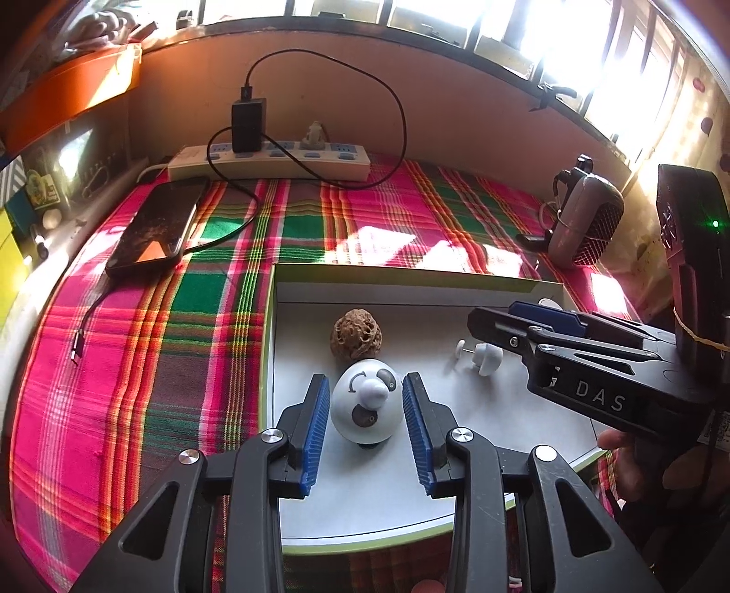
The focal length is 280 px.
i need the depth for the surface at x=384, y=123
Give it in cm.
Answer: 37.1 centimeters
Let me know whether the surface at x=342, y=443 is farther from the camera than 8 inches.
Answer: no
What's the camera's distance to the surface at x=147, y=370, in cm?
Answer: 13.2 centimeters
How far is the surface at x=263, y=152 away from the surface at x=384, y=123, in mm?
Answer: 202 millimeters
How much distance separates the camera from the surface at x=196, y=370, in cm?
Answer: 14.2 centimeters
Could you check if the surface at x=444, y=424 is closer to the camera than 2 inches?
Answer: no
